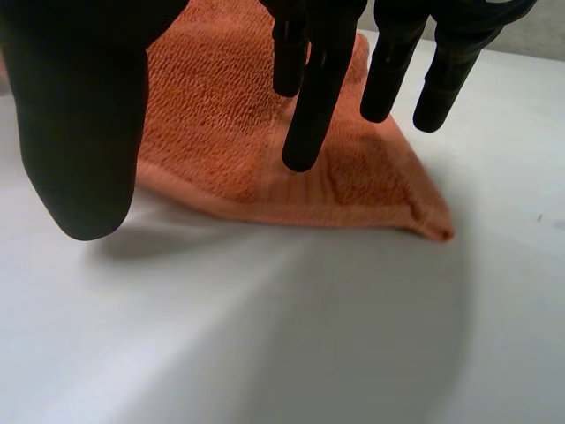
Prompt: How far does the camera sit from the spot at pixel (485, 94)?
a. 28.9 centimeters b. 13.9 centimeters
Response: a. 28.9 centimeters

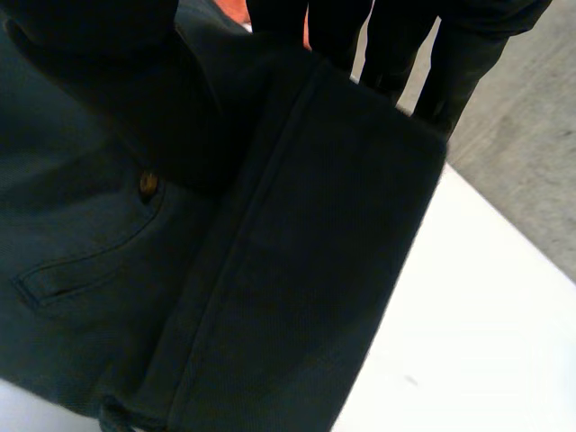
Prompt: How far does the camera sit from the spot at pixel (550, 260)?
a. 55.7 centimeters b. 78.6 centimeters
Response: a. 55.7 centimeters

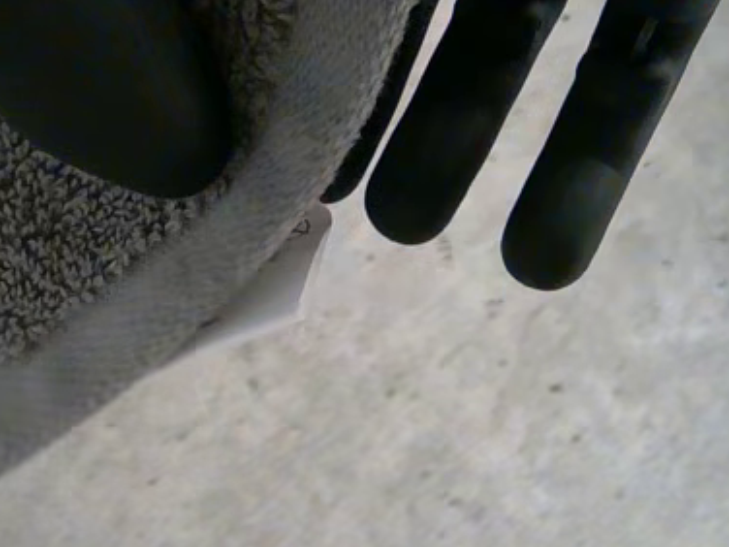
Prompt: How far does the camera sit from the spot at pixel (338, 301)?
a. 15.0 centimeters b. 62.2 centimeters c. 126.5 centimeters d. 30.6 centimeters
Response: b. 62.2 centimeters

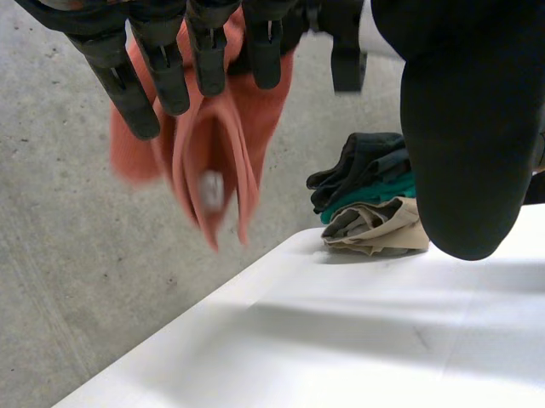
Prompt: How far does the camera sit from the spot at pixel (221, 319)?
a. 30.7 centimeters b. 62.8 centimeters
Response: b. 62.8 centimeters

